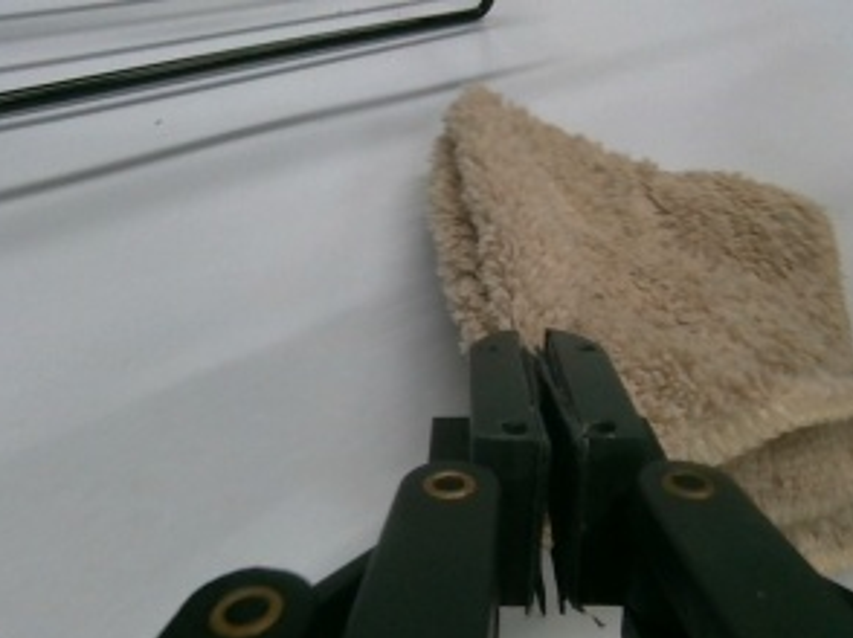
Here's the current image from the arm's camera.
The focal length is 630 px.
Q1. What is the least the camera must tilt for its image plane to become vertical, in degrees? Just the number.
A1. 57

